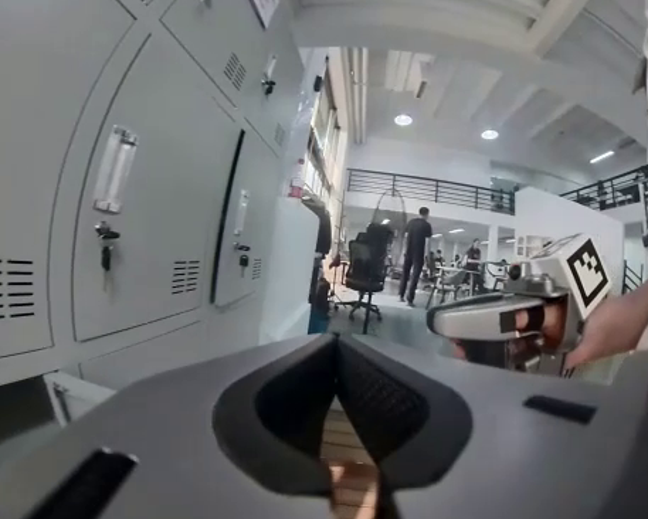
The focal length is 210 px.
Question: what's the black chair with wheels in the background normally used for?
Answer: it's normally used for sitting on, usually at a desk.

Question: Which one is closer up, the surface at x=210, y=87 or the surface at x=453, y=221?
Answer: surface at x=210, y=87

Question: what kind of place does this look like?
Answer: an indoor open-plan office or workspace

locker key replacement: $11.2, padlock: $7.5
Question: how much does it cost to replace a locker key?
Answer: $11.2

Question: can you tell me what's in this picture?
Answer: a gripper's black jaws are up close in front of grey metal lockers with keys in them, with a hand holding another device on the right and people and a chair in the bright room behind.

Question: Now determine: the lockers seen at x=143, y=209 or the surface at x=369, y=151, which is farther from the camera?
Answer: surface at x=369, y=151

